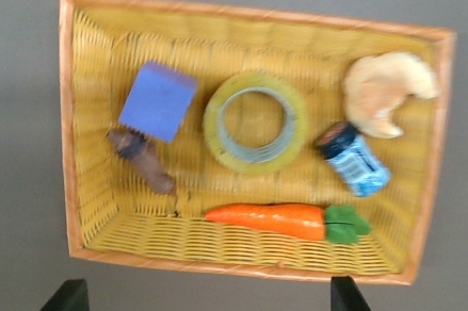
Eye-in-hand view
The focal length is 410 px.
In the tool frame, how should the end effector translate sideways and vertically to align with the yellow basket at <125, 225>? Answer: Left: 12.0 centimetres, down: 8.6 centimetres
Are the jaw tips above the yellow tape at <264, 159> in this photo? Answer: No
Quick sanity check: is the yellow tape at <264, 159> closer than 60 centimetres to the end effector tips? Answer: Yes
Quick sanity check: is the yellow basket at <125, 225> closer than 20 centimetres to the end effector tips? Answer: No
